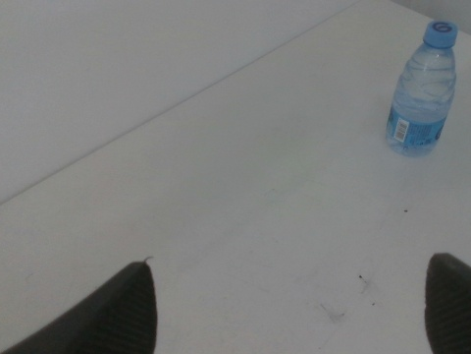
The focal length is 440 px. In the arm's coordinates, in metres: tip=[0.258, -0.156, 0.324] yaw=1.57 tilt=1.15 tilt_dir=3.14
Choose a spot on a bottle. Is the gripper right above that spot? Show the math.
Bottle: pixel (421, 90)
Where the gripper would land: below the image
Error right in the image ≈ 0.158 m
Error up in the image ≈ 0.343 m
Image right, in the arm's axes = (cos(yaw), sin(yaw)) = (cos(1.57), sin(1.57)) = (0.001, 1.000)
Image up, in the arm's axes = (-sin(yaw), cos(yaw)) = (-1.000, 0.001)
Move = error right × image right + error up × image up = 0.158 × (0.001, 1.000) + 0.343 × (-1.000, 0.001) = (-0.343, 0.158) m
Goal = tip + move = (0.258, -0.156) + (-0.343, 0.158) = (-0.085, 0.002) m
Length of the move = √((-0.343)² + 0.158²) = 0.378 m
Lined up (within 0.02 m)? 0.378 ≥ 0.02, so no
